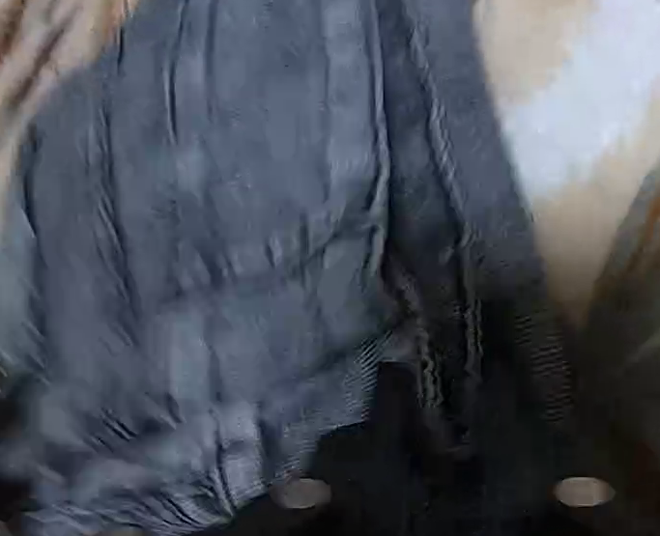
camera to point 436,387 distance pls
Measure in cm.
The depth is 13.4 centimeters.
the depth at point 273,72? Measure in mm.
170 millimeters from the camera.
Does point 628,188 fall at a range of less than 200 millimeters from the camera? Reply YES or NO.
YES
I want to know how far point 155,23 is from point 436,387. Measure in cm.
Close to 16.3 centimeters.
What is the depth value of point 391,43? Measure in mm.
Maybe 164 millimeters.
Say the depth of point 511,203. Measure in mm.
Estimated at 144 millimeters.
